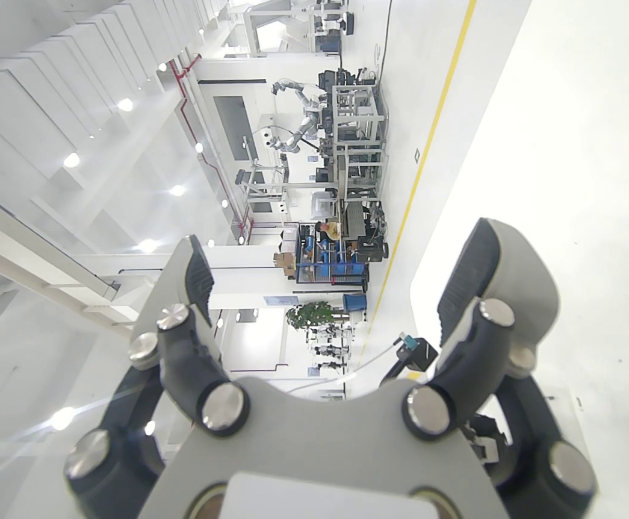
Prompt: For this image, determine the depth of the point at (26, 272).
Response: 4.49 m.

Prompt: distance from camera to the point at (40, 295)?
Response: 4.74 m.

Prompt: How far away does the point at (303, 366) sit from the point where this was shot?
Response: 7.50 m.

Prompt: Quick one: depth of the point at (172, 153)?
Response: 5.65 m.

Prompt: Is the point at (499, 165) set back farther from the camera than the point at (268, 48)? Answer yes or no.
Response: No.

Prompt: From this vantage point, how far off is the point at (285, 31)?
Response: 5.39 m.

